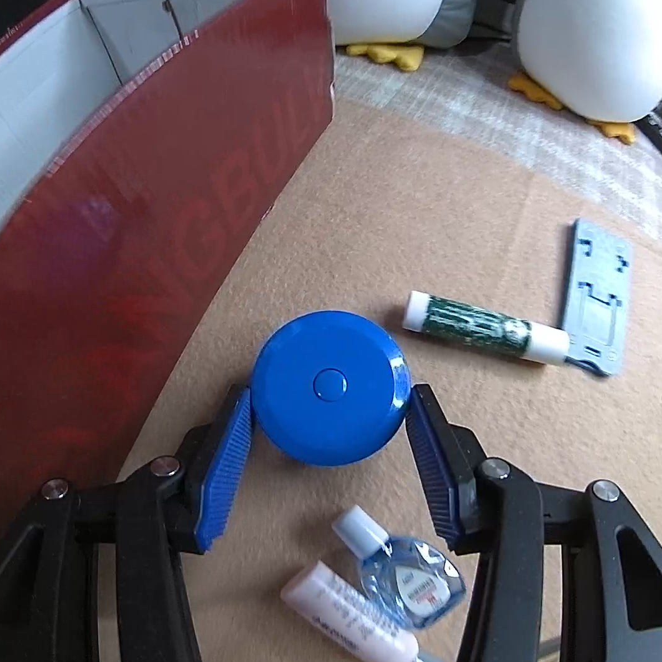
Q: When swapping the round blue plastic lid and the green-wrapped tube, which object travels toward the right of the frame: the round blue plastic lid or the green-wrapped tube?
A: the round blue plastic lid
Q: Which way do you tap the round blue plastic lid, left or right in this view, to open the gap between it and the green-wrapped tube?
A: left
